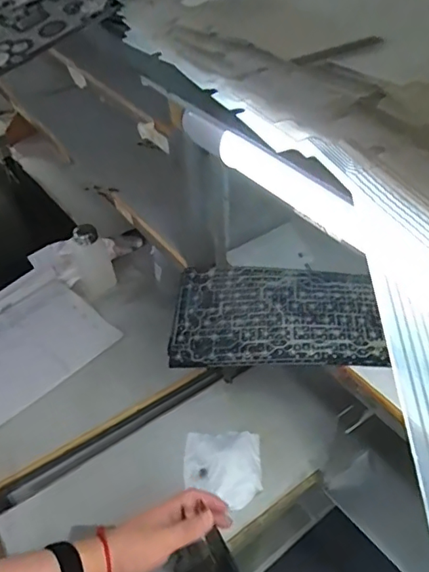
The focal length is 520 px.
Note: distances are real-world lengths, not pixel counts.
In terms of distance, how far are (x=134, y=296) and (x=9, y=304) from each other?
8.87 inches

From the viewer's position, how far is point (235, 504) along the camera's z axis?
675mm

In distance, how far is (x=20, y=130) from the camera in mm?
1373

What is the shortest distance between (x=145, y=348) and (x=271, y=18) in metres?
0.740

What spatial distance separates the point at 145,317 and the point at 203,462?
30.4cm

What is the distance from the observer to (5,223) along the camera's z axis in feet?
6.220

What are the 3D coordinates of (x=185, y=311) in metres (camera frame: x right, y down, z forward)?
(-0.034, 0.031, 0.617)

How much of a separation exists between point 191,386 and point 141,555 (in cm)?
35.8

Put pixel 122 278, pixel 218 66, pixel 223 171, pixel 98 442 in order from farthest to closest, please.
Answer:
pixel 122 278 > pixel 98 442 > pixel 223 171 > pixel 218 66

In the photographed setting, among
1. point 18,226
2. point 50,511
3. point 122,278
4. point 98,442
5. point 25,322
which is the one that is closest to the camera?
point 50,511

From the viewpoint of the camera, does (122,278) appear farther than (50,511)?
Yes

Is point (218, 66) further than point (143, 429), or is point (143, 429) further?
point (143, 429)

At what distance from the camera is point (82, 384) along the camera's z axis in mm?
823

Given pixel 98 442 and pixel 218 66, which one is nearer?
pixel 218 66

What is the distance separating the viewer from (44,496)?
2.321 feet

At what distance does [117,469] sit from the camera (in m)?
0.747

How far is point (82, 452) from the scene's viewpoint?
78.3 centimetres

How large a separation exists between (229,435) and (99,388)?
0.219 metres

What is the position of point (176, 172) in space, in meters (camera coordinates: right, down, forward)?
(-0.051, -0.151, 0.694)

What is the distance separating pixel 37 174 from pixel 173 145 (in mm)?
798

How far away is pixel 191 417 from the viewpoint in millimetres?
777

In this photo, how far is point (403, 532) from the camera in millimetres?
650

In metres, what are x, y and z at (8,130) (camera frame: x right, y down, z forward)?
(-0.557, -0.422, 1.420)
